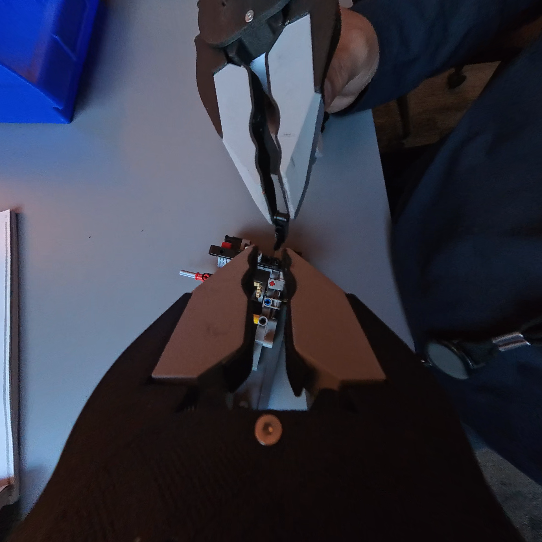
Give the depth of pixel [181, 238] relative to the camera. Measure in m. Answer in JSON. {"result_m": 0.233}
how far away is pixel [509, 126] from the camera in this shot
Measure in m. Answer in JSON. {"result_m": 0.146}
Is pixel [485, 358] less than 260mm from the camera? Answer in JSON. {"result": true}
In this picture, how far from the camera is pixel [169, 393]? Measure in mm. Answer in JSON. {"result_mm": 60}
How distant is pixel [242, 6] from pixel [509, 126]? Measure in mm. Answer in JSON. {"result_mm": 181}
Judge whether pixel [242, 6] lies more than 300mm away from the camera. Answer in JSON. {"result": false}
